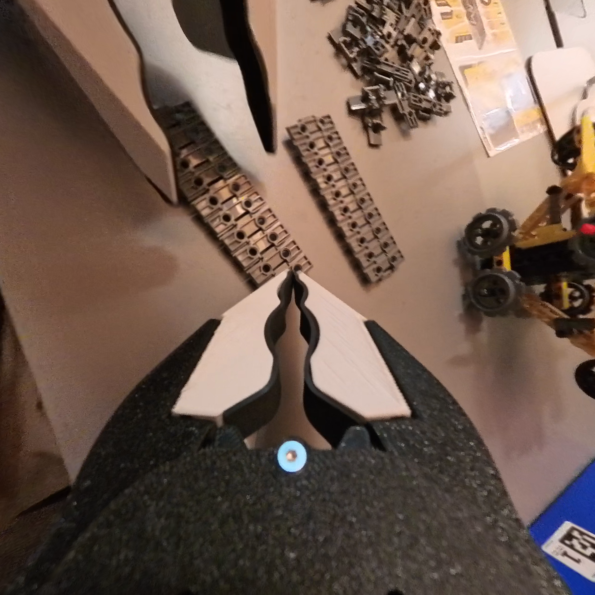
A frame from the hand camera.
Which is nearer to the camera, would you say: the yellow wheeled model at (528, 257) or point (366, 350)?
point (366, 350)
Which is nearer to the camera, would you say: the leaflet at (482, 74) or point (52, 327)?
point (52, 327)
Which is nearer to the camera, would you say: point (121, 118) or point (291, 75)?
point (121, 118)
